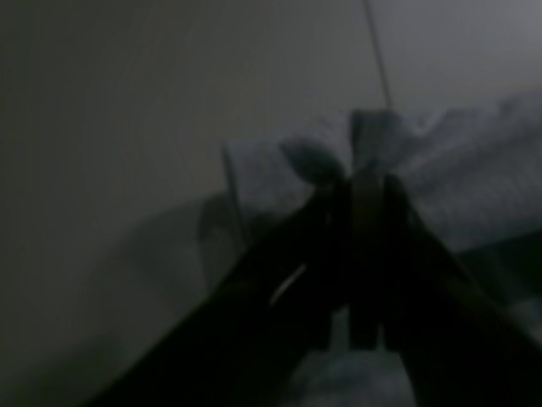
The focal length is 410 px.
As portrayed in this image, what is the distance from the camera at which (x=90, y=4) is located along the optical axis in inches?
6.79

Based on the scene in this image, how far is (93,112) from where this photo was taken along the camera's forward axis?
0.169 m

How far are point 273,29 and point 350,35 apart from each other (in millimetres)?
31

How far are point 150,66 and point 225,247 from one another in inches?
2.91

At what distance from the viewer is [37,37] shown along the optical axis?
17.3cm

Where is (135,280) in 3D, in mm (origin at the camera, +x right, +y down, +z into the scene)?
(-48, 29, 163)

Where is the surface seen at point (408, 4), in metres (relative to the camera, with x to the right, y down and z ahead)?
(0.058, -0.084, 0.169)

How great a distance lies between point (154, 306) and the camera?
16.1cm

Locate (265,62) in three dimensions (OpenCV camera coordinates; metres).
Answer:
(-0.001, -0.055, 0.168)

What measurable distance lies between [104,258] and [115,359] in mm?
36

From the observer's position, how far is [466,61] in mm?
166

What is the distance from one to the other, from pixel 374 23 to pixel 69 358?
173mm

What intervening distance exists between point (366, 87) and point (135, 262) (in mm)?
112

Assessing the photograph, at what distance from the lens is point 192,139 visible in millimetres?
167

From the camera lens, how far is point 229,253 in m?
0.161

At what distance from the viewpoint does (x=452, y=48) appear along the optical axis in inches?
6.57

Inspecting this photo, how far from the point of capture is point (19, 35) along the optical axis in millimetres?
173

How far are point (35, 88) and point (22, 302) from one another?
0.252 feet
